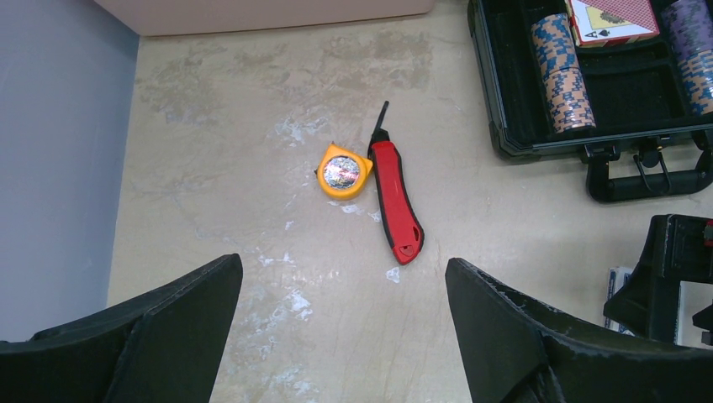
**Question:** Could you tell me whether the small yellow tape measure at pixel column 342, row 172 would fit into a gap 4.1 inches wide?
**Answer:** yes

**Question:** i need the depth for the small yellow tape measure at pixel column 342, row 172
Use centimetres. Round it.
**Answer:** 41 centimetres

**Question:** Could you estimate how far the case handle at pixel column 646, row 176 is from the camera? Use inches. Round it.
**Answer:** 15 inches

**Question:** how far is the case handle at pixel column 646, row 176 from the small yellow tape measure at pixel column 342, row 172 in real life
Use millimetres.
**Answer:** 330 millimetres

